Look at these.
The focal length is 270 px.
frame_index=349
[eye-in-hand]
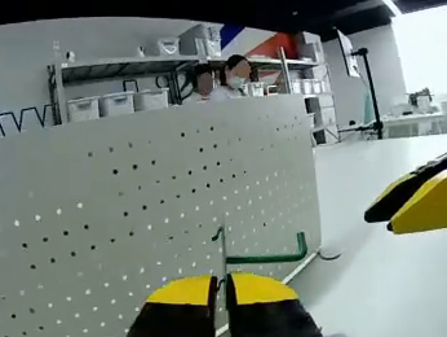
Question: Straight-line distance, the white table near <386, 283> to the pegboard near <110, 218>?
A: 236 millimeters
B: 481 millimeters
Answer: B

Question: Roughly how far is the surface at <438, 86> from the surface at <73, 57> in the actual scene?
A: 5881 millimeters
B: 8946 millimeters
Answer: A

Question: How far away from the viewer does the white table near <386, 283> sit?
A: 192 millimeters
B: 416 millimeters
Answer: B

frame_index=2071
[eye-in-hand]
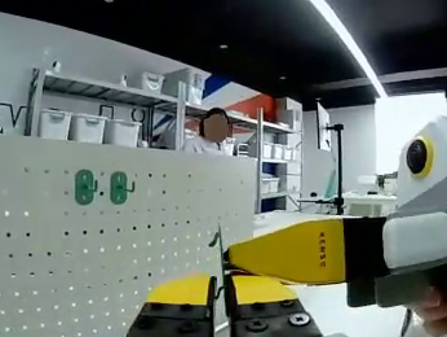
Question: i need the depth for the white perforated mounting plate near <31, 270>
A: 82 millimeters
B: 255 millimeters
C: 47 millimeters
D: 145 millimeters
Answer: B

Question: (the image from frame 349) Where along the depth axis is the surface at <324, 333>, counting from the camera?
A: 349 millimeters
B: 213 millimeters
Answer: A

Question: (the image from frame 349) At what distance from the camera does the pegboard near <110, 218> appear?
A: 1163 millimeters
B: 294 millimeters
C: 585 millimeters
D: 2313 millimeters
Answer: B

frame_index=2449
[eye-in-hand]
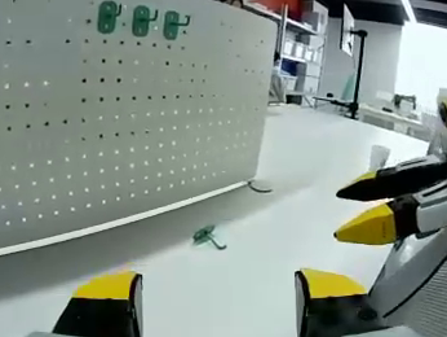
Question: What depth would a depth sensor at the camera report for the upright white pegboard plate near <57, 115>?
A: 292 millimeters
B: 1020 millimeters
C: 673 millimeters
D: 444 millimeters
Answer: A

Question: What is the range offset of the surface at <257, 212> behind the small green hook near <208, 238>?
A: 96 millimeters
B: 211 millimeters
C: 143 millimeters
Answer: A

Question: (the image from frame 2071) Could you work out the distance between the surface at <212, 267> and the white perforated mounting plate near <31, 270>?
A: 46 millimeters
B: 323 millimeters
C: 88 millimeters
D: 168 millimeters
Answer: B

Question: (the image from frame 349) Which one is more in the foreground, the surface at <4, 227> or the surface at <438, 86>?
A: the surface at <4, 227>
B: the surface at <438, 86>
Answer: A

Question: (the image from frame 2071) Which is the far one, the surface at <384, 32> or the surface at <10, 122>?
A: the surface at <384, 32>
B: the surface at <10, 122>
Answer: A

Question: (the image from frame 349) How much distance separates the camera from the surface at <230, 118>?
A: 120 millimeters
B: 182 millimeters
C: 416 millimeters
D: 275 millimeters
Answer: C

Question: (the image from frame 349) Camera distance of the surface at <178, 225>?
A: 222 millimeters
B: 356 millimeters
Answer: B

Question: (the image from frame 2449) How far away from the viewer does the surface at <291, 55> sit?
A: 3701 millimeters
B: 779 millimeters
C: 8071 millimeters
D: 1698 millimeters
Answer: A

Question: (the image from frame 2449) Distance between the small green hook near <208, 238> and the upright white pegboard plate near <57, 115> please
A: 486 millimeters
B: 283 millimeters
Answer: B

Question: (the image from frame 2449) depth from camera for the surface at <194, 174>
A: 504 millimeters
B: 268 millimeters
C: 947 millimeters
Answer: A

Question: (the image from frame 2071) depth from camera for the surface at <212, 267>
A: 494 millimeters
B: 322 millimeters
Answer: A

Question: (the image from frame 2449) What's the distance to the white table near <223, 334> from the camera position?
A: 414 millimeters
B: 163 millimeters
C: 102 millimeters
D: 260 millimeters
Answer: D

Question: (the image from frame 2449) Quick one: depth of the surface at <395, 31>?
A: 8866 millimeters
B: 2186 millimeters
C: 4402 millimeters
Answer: C

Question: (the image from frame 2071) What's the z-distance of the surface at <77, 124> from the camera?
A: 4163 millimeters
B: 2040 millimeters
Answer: B

